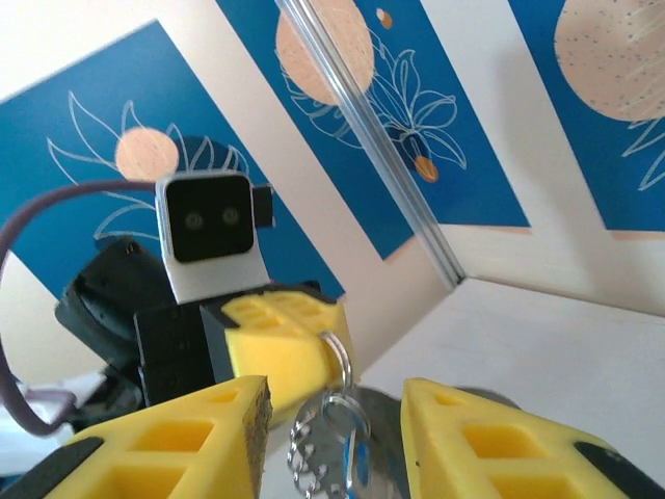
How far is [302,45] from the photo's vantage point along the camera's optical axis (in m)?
0.791

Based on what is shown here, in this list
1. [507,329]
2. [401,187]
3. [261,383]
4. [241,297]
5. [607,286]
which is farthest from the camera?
[401,187]

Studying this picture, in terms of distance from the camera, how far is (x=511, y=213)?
67.9cm

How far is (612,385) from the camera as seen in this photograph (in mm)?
498

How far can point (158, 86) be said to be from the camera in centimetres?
70.7

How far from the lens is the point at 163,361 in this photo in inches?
7.14

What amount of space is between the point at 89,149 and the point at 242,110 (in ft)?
0.881

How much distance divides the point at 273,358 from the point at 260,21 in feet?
2.562

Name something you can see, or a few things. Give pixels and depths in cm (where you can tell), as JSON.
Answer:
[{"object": "chain", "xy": [301, 457]}, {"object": "aluminium frame post", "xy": [374, 156], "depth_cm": 85.3}, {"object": "ring", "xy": [341, 351]}, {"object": "blue key", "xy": [355, 463], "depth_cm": 12.3}]

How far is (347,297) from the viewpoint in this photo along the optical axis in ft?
2.842

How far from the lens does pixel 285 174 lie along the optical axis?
2.623ft

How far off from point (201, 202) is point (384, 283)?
73.3cm

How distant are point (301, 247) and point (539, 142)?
45.9cm

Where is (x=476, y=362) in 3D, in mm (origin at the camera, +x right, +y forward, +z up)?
(239, 666, -184)

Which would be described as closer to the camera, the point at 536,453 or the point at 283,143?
the point at 536,453

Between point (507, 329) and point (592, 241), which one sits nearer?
point (592, 241)

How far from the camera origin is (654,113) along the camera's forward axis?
412 mm

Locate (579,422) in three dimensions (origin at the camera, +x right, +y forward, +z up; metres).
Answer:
(0.297, 0.482, -0.206)
